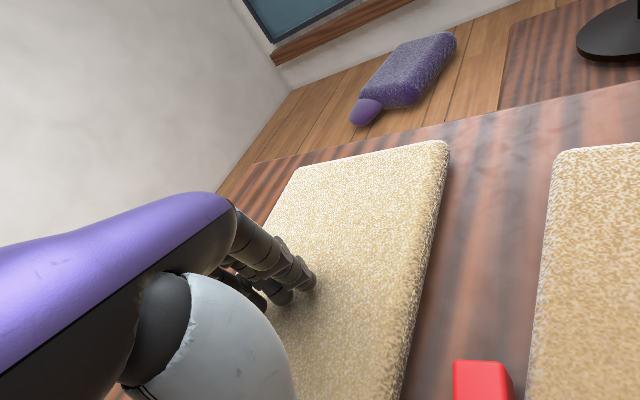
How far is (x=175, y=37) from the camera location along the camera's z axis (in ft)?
9.18

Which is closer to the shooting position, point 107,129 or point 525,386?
point 525,386

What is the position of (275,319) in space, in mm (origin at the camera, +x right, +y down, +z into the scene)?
(-47, 126, 350)

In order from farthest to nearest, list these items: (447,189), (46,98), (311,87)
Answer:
(311,87) → (46,98) → (447,189)

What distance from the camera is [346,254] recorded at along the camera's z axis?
0.36 metres

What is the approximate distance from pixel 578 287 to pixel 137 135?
2.82 meters

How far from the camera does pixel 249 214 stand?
0.61 metres

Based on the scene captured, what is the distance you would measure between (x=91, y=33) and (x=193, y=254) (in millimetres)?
2920

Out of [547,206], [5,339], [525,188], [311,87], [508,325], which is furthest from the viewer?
[311,87]

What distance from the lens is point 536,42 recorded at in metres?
1.66

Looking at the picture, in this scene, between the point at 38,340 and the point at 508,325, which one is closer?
the point at 38,340

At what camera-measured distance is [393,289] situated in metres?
0.30

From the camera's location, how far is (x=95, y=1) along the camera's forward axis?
2.36 meters

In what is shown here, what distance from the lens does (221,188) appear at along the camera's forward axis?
9.755 ft

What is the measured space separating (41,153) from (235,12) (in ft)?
7.18

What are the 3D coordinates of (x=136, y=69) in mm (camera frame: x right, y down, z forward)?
(-1400, -996, 2539)

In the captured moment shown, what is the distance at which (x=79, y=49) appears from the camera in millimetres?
2262

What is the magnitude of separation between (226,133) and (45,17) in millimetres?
1434

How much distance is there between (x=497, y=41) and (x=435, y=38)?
0.39 metres

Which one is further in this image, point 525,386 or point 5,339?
point 525,386

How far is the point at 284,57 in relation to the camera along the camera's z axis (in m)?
3.34

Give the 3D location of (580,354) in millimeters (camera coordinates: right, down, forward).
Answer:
(157, 93, 200)

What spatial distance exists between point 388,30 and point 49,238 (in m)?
3.22
